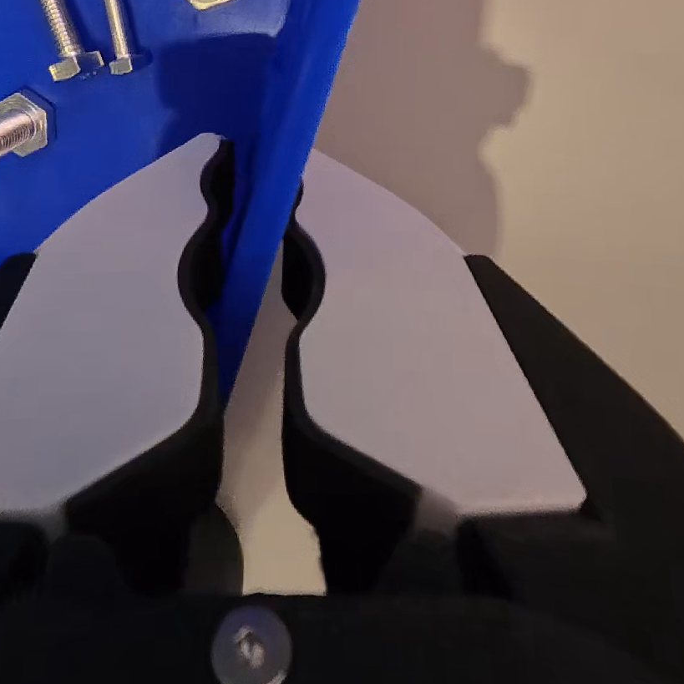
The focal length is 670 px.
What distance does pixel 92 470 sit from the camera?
0.070 meters

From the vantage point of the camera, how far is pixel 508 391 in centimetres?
8.2

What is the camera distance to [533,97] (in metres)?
0.172

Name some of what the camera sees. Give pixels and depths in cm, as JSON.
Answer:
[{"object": "stubby bolt", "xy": [8, 127], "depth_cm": 16.7}]

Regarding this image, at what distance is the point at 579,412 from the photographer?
81mm

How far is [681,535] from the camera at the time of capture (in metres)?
0.072

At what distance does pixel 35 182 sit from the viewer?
18.6 centimetres

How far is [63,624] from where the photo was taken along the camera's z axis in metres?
0.056

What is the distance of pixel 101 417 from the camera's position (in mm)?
74

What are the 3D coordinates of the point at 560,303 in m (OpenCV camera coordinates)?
(0.060, -0.015, 0.202)
